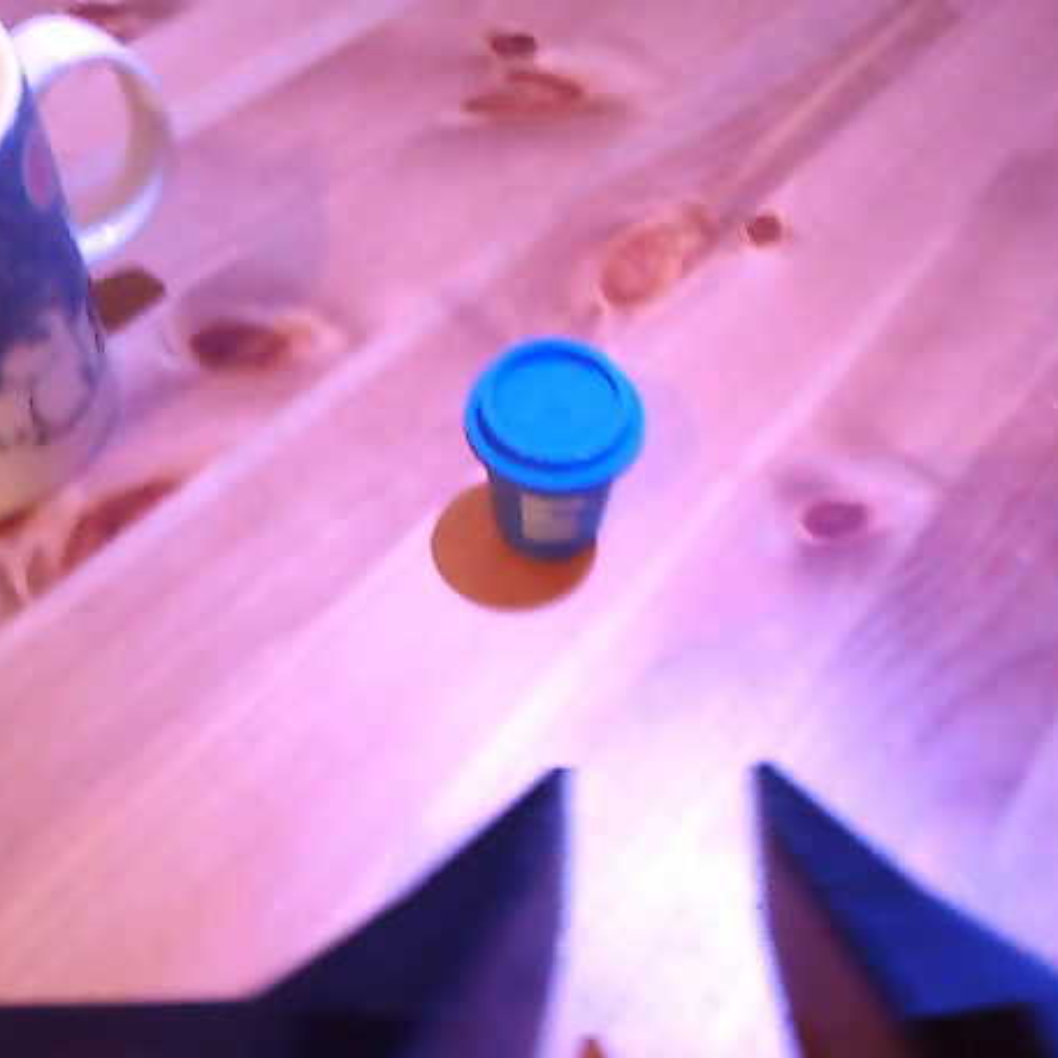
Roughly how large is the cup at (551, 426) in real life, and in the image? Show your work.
Physical size ≈ 4.4 cm
Edges: (501, 529), (591, 348)
Size in the image = √((591 − 501)² + (529 − 348)²) = 202 px
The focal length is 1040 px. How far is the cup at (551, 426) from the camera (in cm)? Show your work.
Depth = focal length × physical size ÷ size in the image = 1040 × 4.4 ÷ 202 = 22.7 cm
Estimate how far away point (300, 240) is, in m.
0.28
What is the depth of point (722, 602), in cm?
23.8
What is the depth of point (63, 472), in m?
0.23
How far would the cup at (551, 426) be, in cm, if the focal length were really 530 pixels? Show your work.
Depth = focal length × physical size ÷ size in the image = 530 × 4.4 ÷ 202 = 11.5 cm
